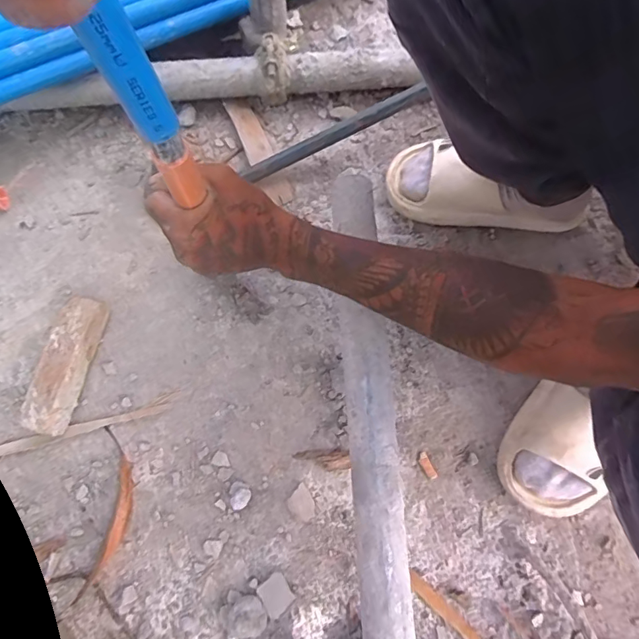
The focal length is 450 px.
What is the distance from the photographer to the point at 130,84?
229mm

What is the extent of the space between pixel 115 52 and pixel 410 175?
45.2cm

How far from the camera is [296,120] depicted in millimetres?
663

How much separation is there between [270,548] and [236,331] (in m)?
0.262

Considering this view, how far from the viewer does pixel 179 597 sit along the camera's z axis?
0.509m

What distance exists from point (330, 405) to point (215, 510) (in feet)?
0.595

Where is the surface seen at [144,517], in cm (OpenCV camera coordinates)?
(-20.5, 23.1, 52.9)

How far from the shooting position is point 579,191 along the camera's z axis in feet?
1.665

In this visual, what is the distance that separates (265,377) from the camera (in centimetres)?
57.1

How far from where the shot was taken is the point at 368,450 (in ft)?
1.391

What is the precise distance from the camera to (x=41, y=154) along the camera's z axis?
640 mm

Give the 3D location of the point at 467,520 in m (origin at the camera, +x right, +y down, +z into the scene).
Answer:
(0.175, 0.237, 0.533)

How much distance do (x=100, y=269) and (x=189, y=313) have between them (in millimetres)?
134

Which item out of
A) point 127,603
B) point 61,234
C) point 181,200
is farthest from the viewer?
point 61,234

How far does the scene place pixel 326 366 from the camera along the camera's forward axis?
22.52 inches

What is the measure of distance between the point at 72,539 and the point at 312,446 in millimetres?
296

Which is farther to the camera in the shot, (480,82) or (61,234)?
(61,234)

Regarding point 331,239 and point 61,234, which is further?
point 61,234

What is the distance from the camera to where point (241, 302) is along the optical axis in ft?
1.844

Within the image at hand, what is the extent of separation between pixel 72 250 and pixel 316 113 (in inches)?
15.44

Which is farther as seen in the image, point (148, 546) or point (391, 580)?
point (148, 546)

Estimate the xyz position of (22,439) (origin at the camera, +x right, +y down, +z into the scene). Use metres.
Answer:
(-0.357, 0.145, 0.544)

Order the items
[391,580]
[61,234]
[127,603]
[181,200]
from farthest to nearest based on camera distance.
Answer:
[61,234], [127,603], [391,580], [181,200]
